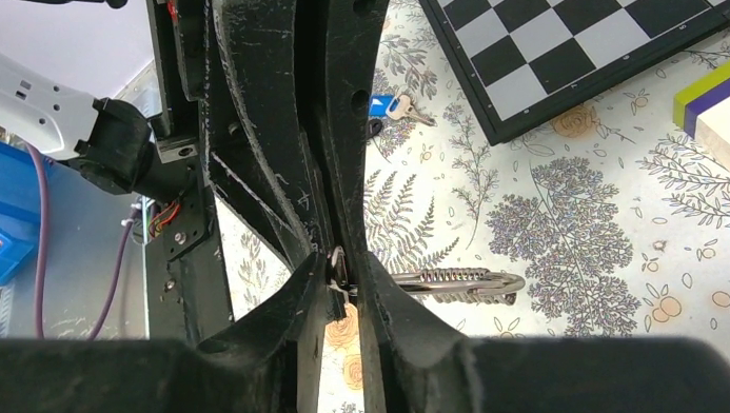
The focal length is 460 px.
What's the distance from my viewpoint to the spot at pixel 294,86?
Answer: That's 134 millimeters.
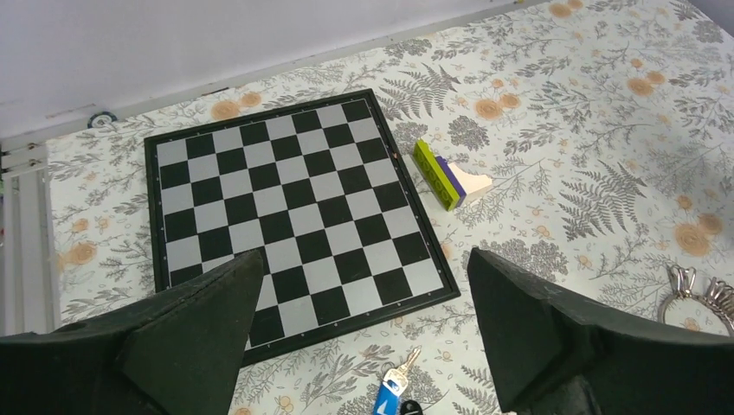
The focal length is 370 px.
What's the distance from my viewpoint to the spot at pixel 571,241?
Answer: That's 466 millimeters.
